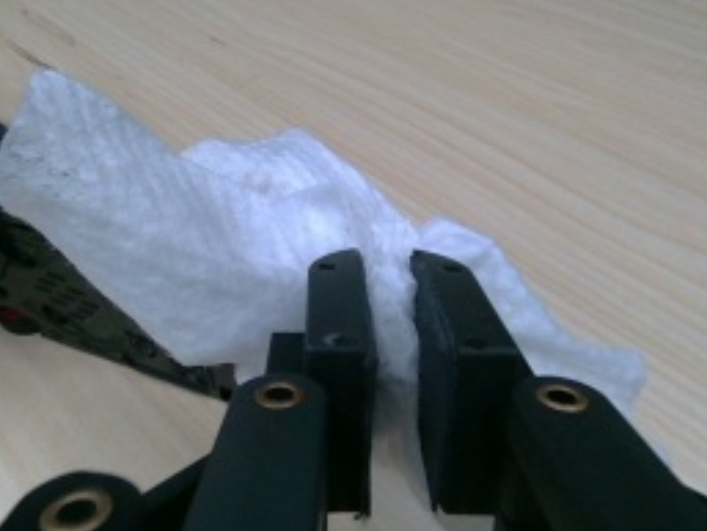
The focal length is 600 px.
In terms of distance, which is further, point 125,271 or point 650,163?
point 650,163

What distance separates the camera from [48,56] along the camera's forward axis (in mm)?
305

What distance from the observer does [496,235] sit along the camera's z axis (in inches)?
9.20

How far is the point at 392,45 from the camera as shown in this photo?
0.326 meters

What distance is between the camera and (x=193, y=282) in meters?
0.099

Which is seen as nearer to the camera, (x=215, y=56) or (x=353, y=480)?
(x=353, y=480)

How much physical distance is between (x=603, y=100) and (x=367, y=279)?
246mm

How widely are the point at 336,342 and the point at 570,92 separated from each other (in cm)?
27.1

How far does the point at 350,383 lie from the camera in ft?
0.244

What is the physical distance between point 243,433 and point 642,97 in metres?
0.303

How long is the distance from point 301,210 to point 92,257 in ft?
0.127

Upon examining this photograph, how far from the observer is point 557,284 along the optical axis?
21.9 cm

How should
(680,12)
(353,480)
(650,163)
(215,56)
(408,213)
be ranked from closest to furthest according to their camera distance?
(353,480) → (408,213) → (650,163) → (215,56) → (680,12)

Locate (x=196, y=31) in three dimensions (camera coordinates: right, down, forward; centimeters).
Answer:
(-8.8, -13.1, 32.7)

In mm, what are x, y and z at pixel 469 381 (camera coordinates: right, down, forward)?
(14, 14, 75)

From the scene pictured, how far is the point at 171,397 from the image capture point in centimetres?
18.0

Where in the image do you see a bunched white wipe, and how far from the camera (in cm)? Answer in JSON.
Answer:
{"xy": [196, 235], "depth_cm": 9.8}

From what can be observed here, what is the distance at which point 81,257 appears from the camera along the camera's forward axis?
9.6 centimetres
